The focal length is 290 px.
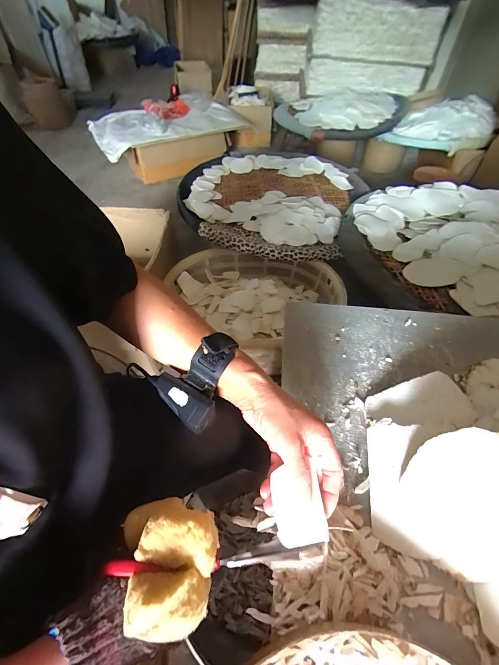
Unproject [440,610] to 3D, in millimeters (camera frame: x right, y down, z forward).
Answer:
(178, 260, 275)

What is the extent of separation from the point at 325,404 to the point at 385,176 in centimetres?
243.8

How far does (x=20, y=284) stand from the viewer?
0.598 feet

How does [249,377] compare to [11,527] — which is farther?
[249,377]

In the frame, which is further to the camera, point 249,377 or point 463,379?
point 463,379

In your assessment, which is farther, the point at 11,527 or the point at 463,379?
the point at 463,379

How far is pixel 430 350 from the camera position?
1.517ft

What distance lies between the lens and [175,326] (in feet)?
1.038

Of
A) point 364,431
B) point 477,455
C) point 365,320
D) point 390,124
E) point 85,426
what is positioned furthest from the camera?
point 390,124

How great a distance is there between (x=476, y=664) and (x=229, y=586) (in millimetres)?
503

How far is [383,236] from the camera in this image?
114.4 cm

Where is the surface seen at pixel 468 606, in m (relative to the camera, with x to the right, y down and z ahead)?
(0.205, 0.256, 0.275)

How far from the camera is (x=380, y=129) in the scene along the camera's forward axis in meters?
1.922

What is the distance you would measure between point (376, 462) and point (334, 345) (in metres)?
0.183

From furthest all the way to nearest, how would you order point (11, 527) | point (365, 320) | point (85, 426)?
1. point (365, 320)
2. point (85, 426)
3. point (11, 527)

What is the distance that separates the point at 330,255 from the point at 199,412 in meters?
0.945

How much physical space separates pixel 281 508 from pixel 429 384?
0.846 feet

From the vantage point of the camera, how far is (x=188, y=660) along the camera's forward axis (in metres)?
0.624

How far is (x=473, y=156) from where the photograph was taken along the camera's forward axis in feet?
5.174

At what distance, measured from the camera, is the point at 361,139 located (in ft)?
7.006

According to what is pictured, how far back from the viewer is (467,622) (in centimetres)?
27.0

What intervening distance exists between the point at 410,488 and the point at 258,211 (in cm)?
117.3

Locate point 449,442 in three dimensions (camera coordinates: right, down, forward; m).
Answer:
(0.207, 0.114, 0.306)
